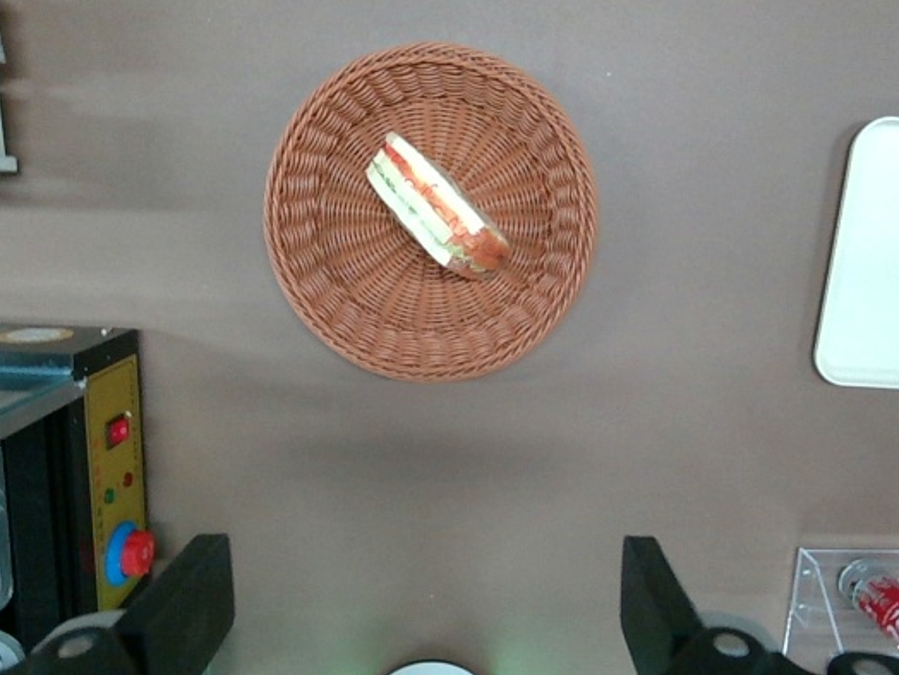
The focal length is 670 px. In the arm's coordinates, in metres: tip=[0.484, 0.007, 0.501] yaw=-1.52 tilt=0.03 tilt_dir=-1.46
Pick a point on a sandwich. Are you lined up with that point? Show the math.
Sandwich: pixel (438, 210)
Going straight down, the gripper lands at: (451, 305)
Gap right in the image ≈ -0.009 m
Gap up in the image ≈ 0.089 m
Image right, in the arm's axes = (cos(yaw), sin(yaw)) = (cos(-1.52), sin(-1.52)) = (0.051, -0.999)
Image up, in the arm's axes = (-sin(yaw), cos(yaw)) = (0.999, 0.051)
Move = gap right × image right + gap up × image up = -0.009 × (0.051, -0.999) + 0.089 × (0.999, 0.051) = (0.088, 0.014) m
New position = tip + move = (0.484, 0.007) + (0.088, 0.014) = (0.572, 0.021) m
Length of the move = √(0.088² + 0.014²) = 0.089 m
Lined up (within 0.02 m)? 0.089 ≥ 0.02, so no
